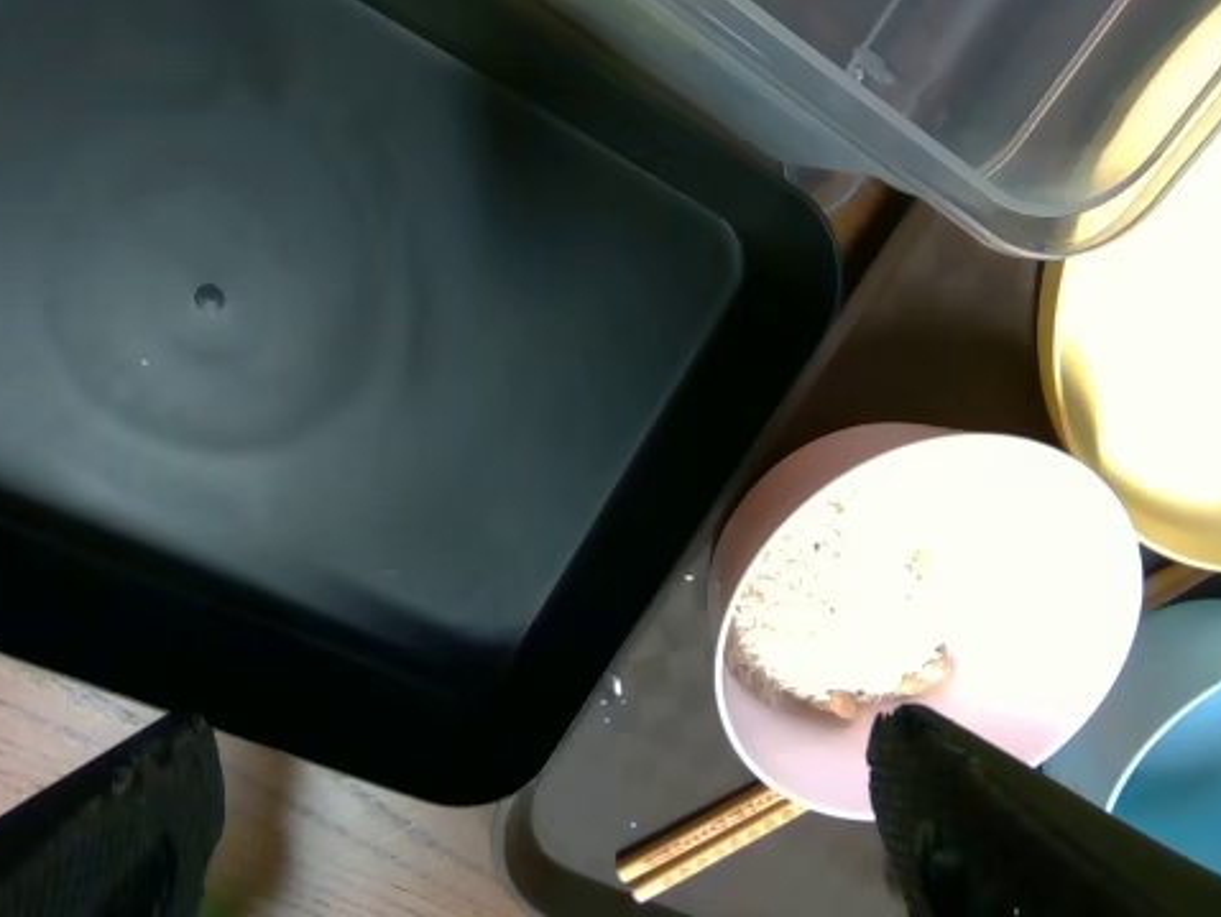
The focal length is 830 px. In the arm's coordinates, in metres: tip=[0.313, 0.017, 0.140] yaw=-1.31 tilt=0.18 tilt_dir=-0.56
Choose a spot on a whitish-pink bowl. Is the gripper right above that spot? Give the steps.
Whitish-pink bowl: pixel (1020, 522)
Spot straight below the gripper: (468, 405)
Error right in the picture ≈ 0.158 m
Error up in the picture ≈ -0.031 m
Picture right, in the arm's axes = (cos(yaw), sin(yaw)) = (cos(-1.31), sin(-1.31)) = (0.258, -0.966)
Picture up, in the arm's axes = (-sin(yaw), cos(yaw)) = (0.966, 0.258)
Move = error right × picture right + error up × picture up = 0.158 × (0.258, -0.966) + (-0.031) × (0.966, 0.258) = (0.011, -0.161) m
Target = tip + move = (0.313, 0.017) + (0.011, -0.161) = (0.324, -0.144) m
Distance to move = √(0.011² + (-0.161)²) = 0.161 m
Lined up (within 0.02 m)? 0.161 ≥ 0.02, so no
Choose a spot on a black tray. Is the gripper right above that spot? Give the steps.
Black tray: pixel (333, 537)
Spot straight below the gripper: (468, 405)
Error right in the picture ≈ -0.041 m
Error up in the picture ≈ -0.040 m
Picture right, in the arm's axes = (cos(yaw), sin(yaw)) = (cos(-1.31), sin(-1.31)) = (0.258, -0.966)
Picture up, in the arm's axes = (-sin(yaw), cos(yaw)) = (0.966, 0.258)
Move = error right × picture right + error up × picture up = -0.041 × (0.258, -0.966) + (-0.040) × (0.966, 0.258) = (-0.049, 0.029) m
Target = tip + move = (0.313, 0.017) + (-0.049, 0.029) = (0.264, 0.046) m
Distance to move = √((-0.049)² + 0.029²) = 0.057 m
Lined up (within 0.02 m)? 0.057 ≥ 0.02, so no
